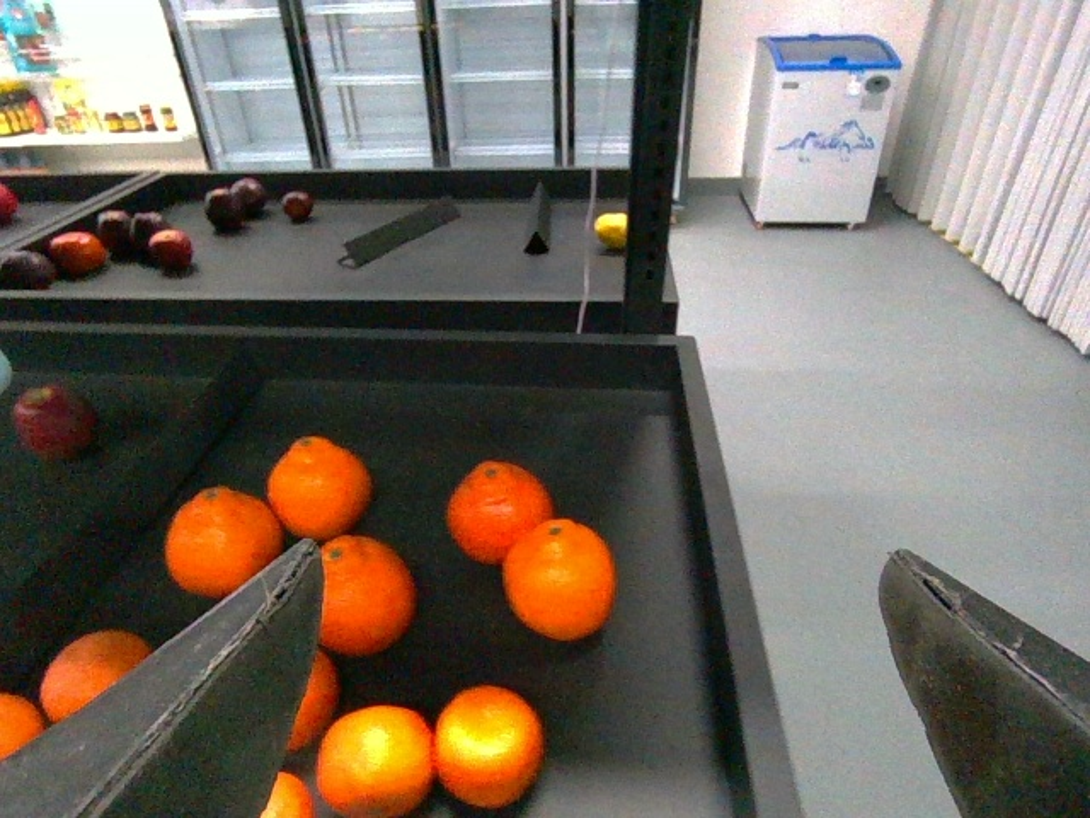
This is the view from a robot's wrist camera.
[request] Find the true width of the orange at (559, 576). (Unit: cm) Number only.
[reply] 9.3
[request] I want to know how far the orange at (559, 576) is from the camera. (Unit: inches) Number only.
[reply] 20.9
